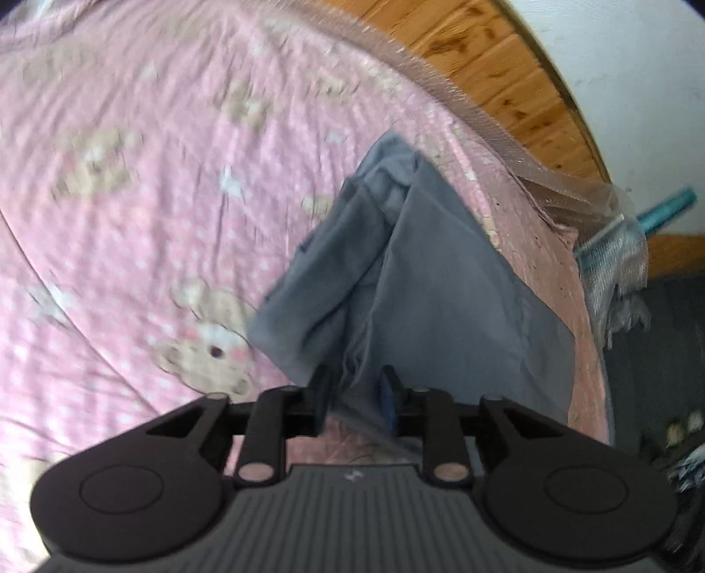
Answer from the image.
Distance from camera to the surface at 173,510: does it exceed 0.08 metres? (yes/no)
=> No
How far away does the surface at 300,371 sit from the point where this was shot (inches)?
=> Maybe 5.8 inches.
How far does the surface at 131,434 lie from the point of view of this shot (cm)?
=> 6.1 centimetres.
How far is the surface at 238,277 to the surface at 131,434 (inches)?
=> 4.5 inches or so.
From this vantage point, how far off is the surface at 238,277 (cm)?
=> 16.5 centimetres, roughly.
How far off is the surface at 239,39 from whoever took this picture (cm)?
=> Close to 22.7 centimetres.
